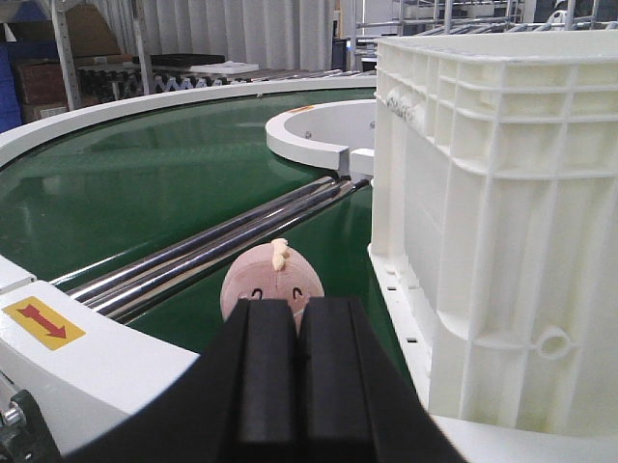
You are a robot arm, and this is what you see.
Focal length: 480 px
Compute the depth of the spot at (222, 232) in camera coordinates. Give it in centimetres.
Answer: 61.3 centimetres
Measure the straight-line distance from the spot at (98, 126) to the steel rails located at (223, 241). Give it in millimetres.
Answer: 689 millimetres
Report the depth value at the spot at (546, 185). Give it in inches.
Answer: 8.6 inches
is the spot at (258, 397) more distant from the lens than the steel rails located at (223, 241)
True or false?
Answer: false
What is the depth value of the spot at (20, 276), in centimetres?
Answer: 42.2 centimetres
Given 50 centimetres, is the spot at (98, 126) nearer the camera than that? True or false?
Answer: false
